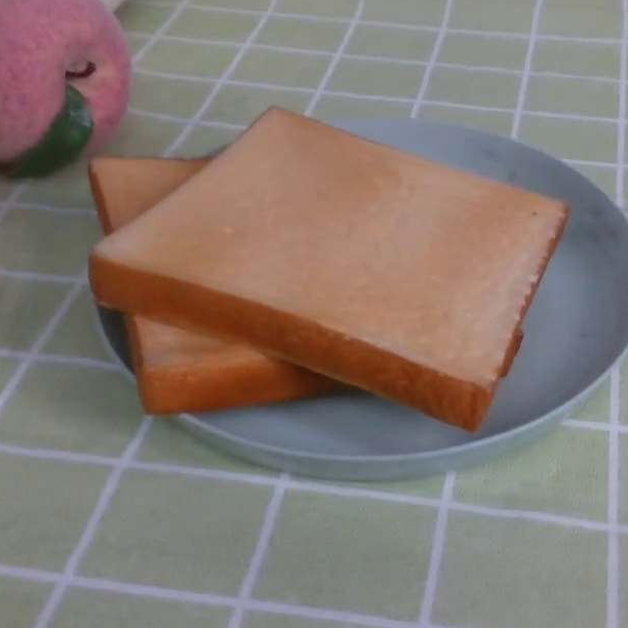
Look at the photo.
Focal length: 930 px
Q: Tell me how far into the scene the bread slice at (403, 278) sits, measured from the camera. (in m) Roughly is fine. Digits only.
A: 0.28
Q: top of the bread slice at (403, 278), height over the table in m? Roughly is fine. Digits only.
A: 0.06
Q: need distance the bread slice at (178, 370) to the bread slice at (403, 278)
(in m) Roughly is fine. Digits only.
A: 0.07
